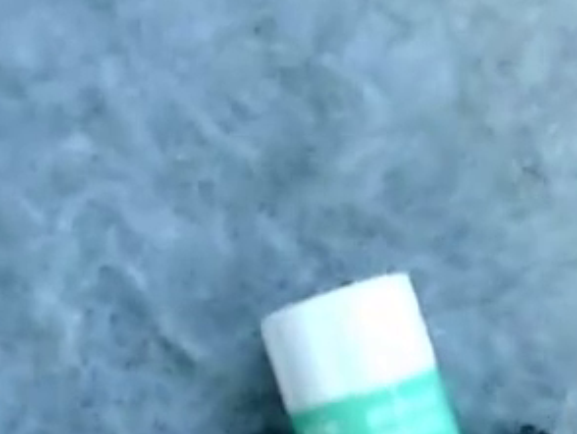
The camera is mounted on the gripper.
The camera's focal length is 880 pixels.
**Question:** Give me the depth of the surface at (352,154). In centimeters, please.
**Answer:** It's about 12.7 centimeters away.

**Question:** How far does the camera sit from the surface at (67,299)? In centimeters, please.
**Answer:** Approximately 12.1 centimeters.

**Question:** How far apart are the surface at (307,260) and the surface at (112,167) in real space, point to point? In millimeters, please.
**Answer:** About 30 millimeters, straight-line.

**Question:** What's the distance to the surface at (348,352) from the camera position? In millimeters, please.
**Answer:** Somewhere near 108 millimeters.

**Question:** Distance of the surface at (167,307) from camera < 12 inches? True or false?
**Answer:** true

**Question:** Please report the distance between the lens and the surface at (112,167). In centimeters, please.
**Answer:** It's 12.5 centimeters away.

